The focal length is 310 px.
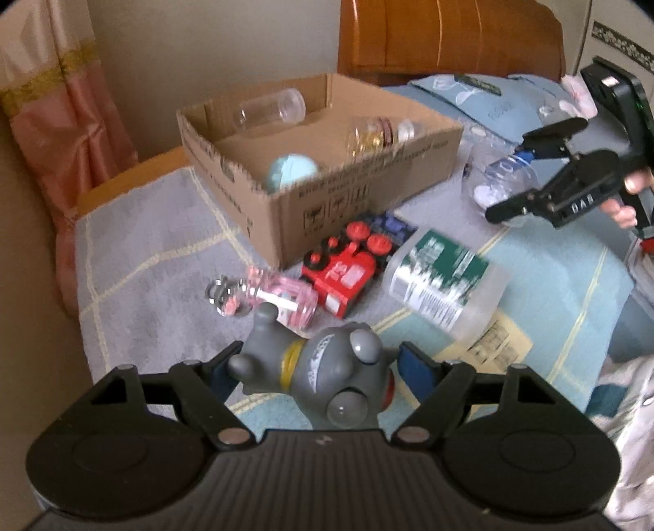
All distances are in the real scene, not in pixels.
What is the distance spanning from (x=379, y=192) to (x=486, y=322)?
0.471 ft

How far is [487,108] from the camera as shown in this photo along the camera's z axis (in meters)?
0.68

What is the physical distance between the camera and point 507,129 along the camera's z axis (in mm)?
649

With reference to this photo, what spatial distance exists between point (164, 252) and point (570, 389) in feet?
1.23

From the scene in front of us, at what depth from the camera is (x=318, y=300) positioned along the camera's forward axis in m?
0.22

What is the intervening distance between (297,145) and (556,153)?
295 mm

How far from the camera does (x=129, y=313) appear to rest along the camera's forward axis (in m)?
0.21

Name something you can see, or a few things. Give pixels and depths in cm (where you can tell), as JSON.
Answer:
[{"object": "labelled tub", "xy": [442, 282], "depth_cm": 19.5}, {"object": "clear jar", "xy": [272, 108]}, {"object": "blue ball", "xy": [292, 171], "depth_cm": 26.6}, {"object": "red toy truck", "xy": [343, 273], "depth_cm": 21.3}, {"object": "gold jar", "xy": [374, 132], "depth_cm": 29.3}, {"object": "pink bottle", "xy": [282, 298]}]

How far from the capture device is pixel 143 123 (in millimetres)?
697

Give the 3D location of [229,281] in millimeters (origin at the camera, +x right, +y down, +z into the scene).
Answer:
(-76, 5, 237)

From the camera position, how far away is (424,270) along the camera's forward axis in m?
0.20

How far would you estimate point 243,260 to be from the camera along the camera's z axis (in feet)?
0.82

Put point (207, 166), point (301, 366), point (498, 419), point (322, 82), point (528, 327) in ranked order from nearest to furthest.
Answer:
1. point (498, 419)
2. point (301, 366)
3. point (528, 327)
4. point (207, 166)
5. point (322, 82)

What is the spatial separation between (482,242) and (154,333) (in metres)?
0.31

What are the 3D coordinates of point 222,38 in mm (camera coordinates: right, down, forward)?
(-289, -672, 636)

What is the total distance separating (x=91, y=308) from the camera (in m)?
0.21

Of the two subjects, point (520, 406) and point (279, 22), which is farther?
point (279, 22)

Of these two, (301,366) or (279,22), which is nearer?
(301,366)
